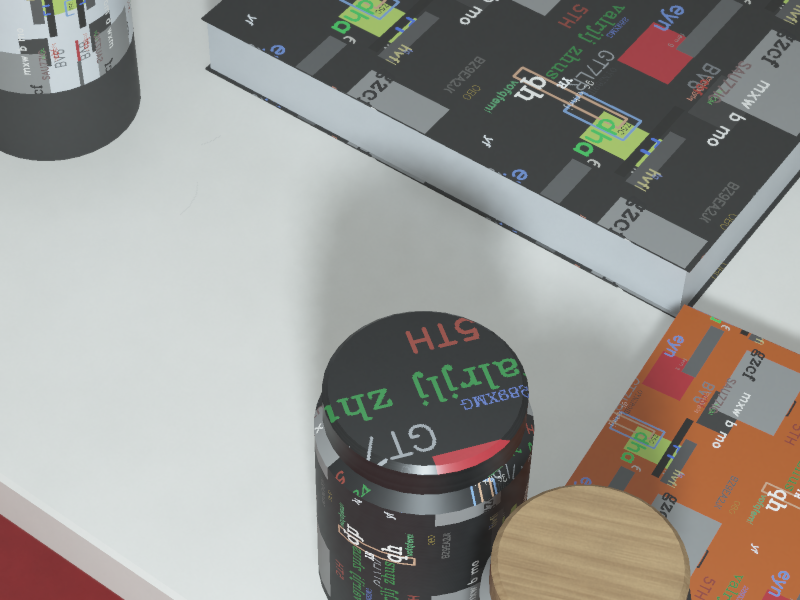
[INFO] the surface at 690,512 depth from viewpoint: 74.8cm.
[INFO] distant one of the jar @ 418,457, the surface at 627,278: The surface at 627,278.
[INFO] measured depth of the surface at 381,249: 84.9cm.
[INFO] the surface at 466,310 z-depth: 82.8cm.
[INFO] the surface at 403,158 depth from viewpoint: 87.3cm.
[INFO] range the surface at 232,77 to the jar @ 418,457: 31.6cm.
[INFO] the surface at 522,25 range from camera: 89.4cm.
